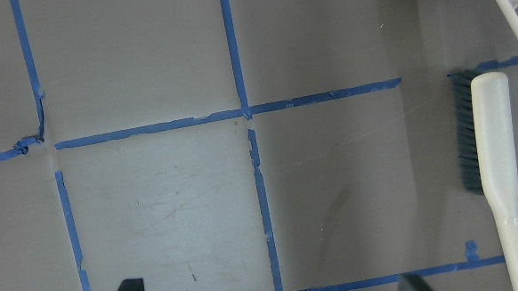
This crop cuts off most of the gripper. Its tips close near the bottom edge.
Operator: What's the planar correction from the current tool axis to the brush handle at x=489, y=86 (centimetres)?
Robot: 25.5 centimetres to the right / 8.4 centimetres up
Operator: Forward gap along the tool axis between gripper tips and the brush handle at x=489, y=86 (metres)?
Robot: 0.282 metres
